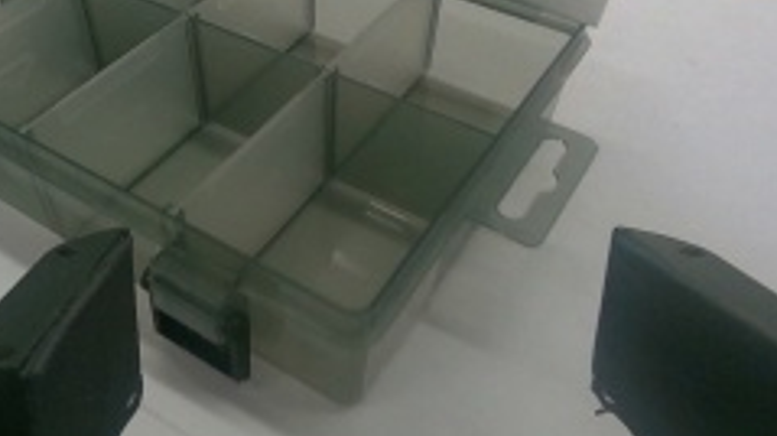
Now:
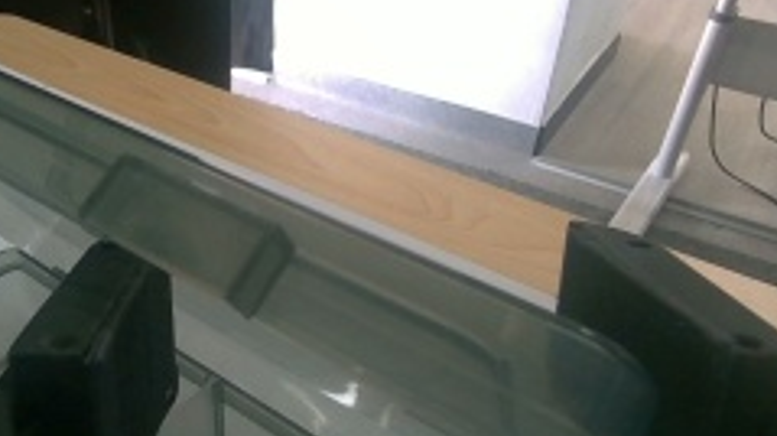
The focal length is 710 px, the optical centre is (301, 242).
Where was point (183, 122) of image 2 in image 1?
out of view
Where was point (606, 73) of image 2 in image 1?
out of view
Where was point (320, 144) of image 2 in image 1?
out of view
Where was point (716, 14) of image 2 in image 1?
out of view
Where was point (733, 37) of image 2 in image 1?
out of view
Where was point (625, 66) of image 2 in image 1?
out of view
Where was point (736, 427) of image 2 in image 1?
on the gripper
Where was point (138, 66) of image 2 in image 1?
out of view
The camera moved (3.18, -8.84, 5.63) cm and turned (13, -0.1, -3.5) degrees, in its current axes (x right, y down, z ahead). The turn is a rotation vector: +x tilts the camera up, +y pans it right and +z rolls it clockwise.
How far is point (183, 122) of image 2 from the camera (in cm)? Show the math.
Same point in image 1: out of view, so can't triangulate
Estimated depth ≈ 45.9 cm
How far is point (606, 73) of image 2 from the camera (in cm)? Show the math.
Same point in image 1: out of view, so can't triangulate
Estimated depth ≈ 215.6 cm
